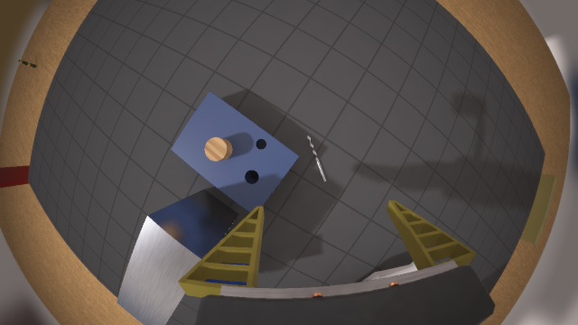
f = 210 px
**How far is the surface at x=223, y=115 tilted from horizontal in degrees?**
0°

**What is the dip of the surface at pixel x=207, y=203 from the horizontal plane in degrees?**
90°

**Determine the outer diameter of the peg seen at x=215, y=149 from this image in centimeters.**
2 cm

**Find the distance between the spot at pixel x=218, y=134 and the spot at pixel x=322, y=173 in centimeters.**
12 cm

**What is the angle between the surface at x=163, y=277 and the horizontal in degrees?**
0°

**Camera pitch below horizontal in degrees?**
87°

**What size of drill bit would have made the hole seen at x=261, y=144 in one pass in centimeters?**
1 cm

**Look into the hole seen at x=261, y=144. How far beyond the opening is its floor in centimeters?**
2 cm

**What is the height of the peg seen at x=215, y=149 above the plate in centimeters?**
2 cm

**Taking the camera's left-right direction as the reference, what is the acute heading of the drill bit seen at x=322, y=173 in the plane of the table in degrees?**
69°

